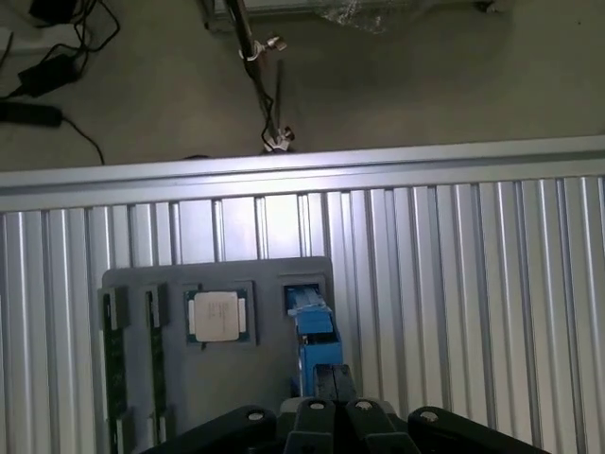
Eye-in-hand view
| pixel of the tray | <133, 285> |
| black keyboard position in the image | Not in this picture |
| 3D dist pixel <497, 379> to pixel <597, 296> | 121 mm |
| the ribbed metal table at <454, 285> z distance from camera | 340 mm |
